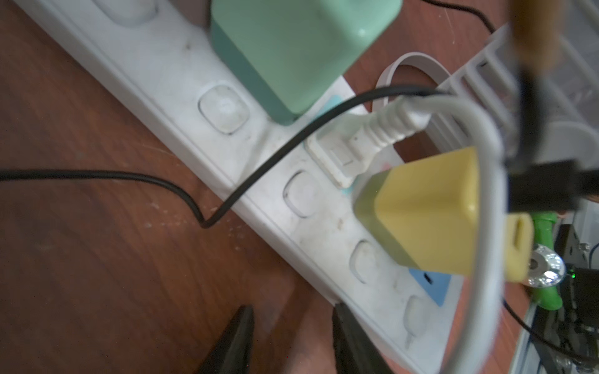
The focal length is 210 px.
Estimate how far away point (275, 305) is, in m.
0.099
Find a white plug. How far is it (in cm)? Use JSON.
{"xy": [344, 146], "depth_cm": 8.2}
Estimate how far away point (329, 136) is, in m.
0.084
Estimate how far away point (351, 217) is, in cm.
9.5
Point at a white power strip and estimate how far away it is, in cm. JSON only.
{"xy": [152, 59], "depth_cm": 7.3}
